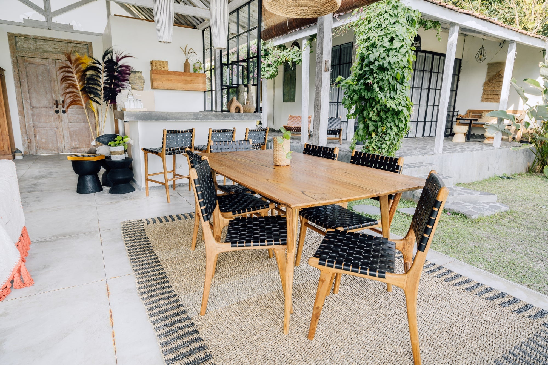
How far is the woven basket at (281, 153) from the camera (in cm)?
227.1
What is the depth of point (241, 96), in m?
4.812
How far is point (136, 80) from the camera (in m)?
5.605
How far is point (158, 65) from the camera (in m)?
6.484
